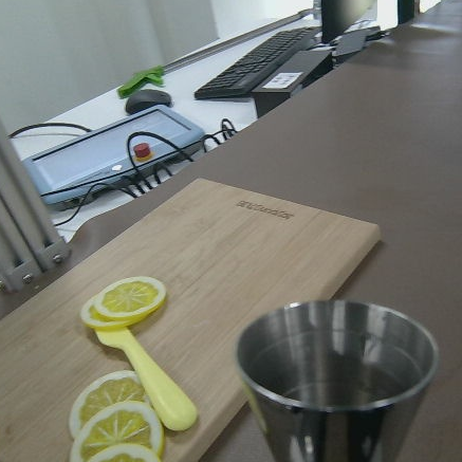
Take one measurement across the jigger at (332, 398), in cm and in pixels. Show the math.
True span ~ 4.0 cm
Edge pixels: (247, 398), (422, 398)
Span in the image = 422 - 247 = 175 px
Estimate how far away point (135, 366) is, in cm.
35.0
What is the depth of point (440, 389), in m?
0.330
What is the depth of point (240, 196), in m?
0.534
